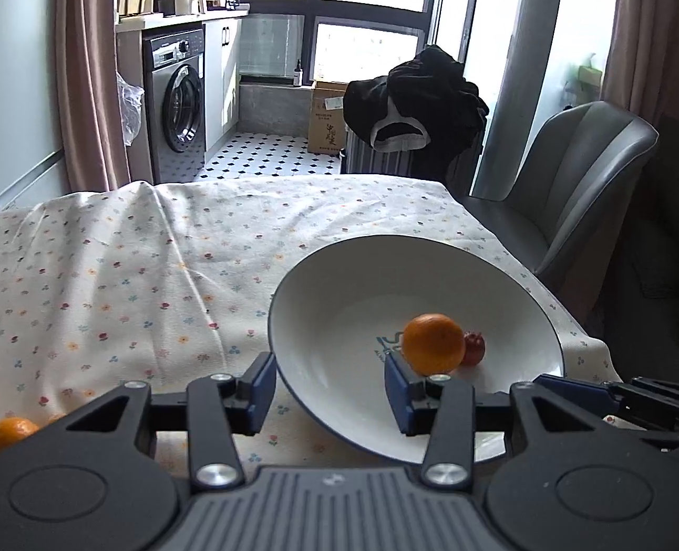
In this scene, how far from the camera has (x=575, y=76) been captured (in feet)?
3.225

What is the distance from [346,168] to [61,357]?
118.0 cm

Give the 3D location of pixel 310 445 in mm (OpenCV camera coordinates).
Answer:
(-16, 100, 213)

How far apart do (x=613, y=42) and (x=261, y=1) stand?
89.43 inches

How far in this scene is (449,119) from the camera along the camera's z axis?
3.447ft

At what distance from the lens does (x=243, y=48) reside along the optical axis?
238.5 cm

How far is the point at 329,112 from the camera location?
2.269m

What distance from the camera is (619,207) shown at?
92.8 centimetres

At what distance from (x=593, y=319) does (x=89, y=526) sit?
1.392 metres

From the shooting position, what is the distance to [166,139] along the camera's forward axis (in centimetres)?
153.8

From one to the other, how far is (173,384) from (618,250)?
1328 mm

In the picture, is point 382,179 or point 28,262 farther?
point 382,179

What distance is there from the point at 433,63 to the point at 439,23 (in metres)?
1.401

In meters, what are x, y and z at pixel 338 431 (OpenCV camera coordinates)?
(0.000, 0.077, 0.184)

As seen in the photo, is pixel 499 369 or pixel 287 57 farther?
pixel 287 57

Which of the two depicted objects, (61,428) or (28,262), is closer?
(61,428)

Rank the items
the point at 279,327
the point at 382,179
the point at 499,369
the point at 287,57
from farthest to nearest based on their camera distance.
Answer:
the point at 287,57 > the point at 382,179 > the point at 499,369 > the point at 279,327

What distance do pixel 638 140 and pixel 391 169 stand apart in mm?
759

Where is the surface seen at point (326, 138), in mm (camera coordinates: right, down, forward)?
(-82, -859, 2357)

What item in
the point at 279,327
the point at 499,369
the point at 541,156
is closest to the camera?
the point at 279,327

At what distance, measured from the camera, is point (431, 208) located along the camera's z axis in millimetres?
466

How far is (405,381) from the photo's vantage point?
11.2 centimetres

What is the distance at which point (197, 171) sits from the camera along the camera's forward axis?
77.17 inches
